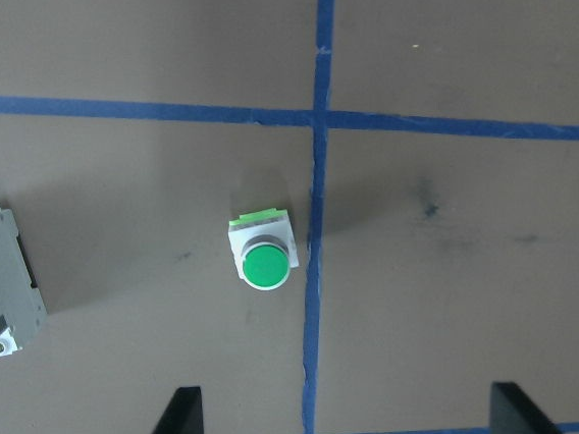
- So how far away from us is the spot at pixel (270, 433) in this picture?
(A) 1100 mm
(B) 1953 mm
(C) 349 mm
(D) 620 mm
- C
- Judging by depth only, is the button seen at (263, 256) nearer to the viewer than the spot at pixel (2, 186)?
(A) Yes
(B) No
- A
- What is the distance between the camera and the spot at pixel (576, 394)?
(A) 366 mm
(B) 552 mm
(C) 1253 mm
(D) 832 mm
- A
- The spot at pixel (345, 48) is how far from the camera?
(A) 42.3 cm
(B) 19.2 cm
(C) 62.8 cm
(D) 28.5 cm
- D
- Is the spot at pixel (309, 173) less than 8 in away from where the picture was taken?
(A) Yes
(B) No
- B
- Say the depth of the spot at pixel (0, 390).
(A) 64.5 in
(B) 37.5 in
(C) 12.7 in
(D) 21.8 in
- C
